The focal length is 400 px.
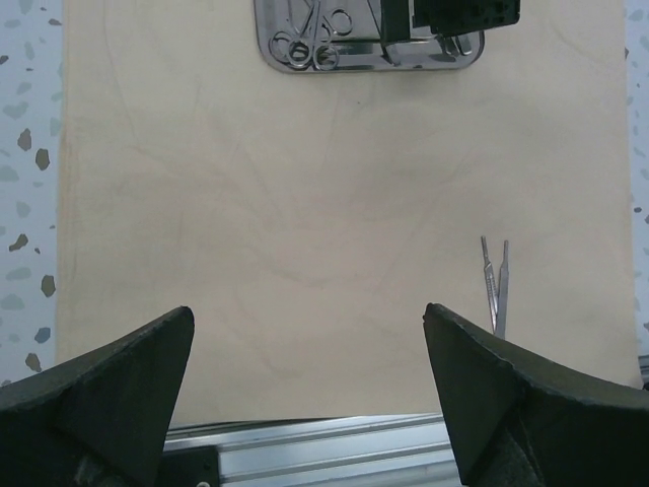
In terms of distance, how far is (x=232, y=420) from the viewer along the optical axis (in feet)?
1.249

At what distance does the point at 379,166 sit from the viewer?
1.354 ft

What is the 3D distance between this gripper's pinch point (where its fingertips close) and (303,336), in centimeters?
25.5

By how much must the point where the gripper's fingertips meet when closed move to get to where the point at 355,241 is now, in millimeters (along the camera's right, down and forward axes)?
(33, -29, 257)

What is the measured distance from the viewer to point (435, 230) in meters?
0.418

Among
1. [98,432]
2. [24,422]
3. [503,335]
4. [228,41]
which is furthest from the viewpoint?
[503,335]

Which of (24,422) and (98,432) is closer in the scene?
(24,422)

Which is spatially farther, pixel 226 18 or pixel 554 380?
pixel 226 18

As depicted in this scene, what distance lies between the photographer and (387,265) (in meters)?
0.409

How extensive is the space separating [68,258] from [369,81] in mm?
344

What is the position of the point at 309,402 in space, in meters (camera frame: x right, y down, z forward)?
(-0.021, 0.154, 0.392)

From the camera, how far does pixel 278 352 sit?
390 millimetres

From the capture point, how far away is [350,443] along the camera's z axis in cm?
39.6

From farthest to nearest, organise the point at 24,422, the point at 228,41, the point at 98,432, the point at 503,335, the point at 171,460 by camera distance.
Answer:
the point at 503,335 > the point at 228,41 > the point at 171,460 > the point at 98,432 > the point at 24,422

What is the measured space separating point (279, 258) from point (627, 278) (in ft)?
1.302

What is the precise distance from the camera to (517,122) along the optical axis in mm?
439

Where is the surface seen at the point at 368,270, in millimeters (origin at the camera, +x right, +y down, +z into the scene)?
(38, 24, 406)

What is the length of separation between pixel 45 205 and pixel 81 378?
36.0 centimetres

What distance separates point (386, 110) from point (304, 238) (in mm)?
162

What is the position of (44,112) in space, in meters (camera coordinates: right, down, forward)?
(-0.270, -0.127, 0.368)

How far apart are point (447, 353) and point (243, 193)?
308 millimetres

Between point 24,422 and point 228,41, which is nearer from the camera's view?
point 24,422

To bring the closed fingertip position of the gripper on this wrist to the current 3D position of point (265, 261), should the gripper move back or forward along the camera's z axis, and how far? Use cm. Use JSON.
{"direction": "forward", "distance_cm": 24.3}

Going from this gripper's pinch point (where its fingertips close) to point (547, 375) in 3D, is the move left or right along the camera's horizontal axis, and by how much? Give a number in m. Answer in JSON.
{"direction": "right", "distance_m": 0.053}

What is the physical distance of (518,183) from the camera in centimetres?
43.5

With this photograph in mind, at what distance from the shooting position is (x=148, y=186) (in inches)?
14.91

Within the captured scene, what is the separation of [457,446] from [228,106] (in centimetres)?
36.9
